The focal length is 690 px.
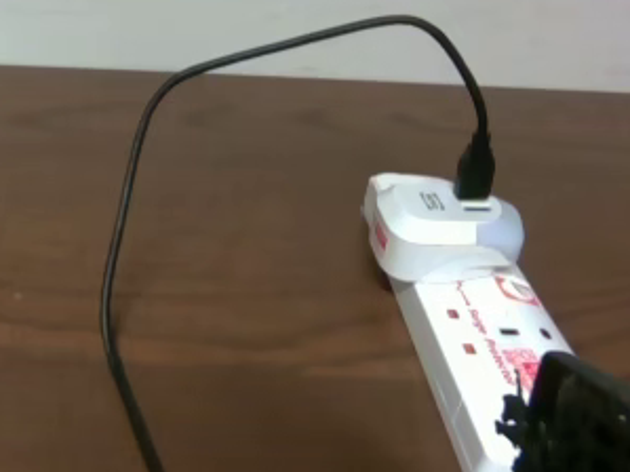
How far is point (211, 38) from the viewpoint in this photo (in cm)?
59.3

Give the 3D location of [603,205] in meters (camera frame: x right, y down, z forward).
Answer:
(0.185, -0.022, 0.497)

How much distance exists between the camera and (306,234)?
417mm

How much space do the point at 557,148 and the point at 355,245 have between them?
0.222 meters

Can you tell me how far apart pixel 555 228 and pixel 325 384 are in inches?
8.47

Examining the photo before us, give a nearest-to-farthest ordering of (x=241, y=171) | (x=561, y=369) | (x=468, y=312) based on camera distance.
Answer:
1. (x=561, y=369)
2. (x=468, y=312)
3. (x=241, y=171)

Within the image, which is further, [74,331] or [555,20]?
[555,20]

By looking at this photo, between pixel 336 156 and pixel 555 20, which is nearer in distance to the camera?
pixel 336 156

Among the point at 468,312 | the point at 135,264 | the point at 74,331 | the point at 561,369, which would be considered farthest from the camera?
the point at 135,264

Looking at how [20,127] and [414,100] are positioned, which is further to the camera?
[414,100]

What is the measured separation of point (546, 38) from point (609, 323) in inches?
13.28

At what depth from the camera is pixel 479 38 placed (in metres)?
0.638

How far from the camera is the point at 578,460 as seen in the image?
0.093 meters

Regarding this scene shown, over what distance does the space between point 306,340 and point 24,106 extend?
31.6cm

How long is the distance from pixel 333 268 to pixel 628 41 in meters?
0.424

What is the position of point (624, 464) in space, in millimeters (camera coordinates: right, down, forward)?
(32, 24, 84)

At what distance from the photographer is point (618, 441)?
0.085 m

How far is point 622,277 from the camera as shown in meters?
0.436

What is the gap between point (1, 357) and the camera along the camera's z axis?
0.304 meters

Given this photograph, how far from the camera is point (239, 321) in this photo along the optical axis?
0.350 m

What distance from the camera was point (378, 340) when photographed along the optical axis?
355 mm

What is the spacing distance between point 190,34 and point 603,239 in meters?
0.354

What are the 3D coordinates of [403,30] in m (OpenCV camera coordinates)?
(0.076, -0.183, 0.621)
